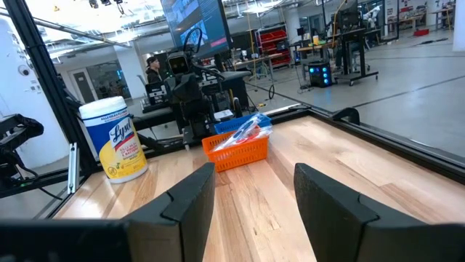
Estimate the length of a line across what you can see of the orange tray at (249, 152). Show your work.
Physical size ≈ 13.4 cm
Opposite edges: (208, 155), (267, 141)
Size in pixels = sqrt((267 - 208)^2 + (155 - 141)^2) = 61 px
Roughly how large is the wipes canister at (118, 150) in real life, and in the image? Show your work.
Physical size ≈ 21.1 cm
Opposite edges: (99, 100), (129, 179)
Size in pixels = sqrt((129 - 99)^2 + (179 - 100)^2) = 85 px
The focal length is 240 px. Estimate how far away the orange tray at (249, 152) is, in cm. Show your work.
Depth = focal length * physical size / size in pixels = 240 * 13.4 / 61 = 52.7 cm
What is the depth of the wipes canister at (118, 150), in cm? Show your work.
Depth = focal length * physical size / size in pixels = 240 * 21.1 / 85 = 59.6 cm
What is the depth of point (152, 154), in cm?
74.1
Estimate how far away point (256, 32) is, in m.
5.092
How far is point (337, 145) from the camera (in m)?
0.541
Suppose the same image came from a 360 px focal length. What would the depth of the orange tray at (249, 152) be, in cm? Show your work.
Depth = focal length * physical size / size in pixels = 360 * 13.4 / 61 = 79.1 cm
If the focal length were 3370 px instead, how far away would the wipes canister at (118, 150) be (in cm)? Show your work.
Depth = focal length * physical size / size in pixels = 3370 * 21.1 / 85 = 836.6 cm
